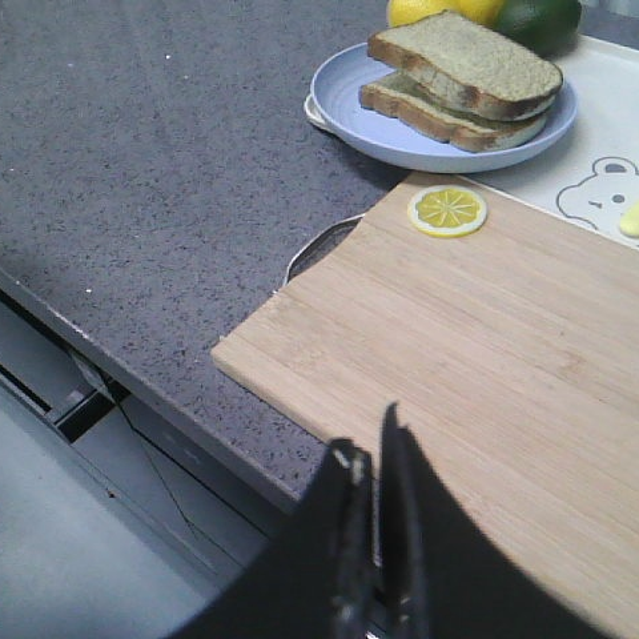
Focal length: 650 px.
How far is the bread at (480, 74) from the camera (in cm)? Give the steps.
Physical span ≈ 14.7 cm
Edge pixels: (388, 28), (545, 107)
Span in the image = √((545 - 388)² + (107 - 28)²) = 176 px
Depth = focal length · physical span / span in the image = 650 · 14.7 / 176 = 54.3 cm
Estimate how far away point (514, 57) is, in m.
0.55
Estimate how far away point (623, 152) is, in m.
0.55
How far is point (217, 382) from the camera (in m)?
0.41
